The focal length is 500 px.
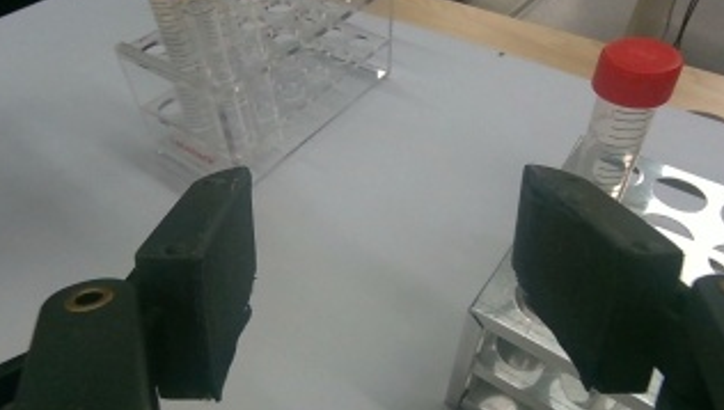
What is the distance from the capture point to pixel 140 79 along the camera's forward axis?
26.8cm

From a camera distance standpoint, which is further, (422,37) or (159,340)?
(422,37)

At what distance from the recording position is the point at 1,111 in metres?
0.348

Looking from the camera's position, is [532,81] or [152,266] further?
[532,81]

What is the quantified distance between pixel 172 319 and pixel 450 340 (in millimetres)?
173

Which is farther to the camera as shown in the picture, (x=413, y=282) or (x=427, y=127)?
(x=427, y=127)

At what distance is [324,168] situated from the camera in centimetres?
30.3

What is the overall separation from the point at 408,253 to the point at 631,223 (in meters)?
0.181

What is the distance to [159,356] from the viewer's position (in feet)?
0.240

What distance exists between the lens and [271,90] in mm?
272

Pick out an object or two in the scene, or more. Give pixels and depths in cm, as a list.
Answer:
- metal rack (539,390): 16.5 cm

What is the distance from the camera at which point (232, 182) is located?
0.303 feet

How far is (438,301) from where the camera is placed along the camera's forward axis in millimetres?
239

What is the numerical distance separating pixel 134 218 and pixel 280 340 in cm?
11.7

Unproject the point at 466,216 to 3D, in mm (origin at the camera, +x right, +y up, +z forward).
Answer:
(57, -6, 276)

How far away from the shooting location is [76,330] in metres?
0.061

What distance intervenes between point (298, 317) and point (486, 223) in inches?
4.46

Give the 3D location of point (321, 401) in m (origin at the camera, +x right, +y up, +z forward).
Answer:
(-0.017, -0.082, 0.206)
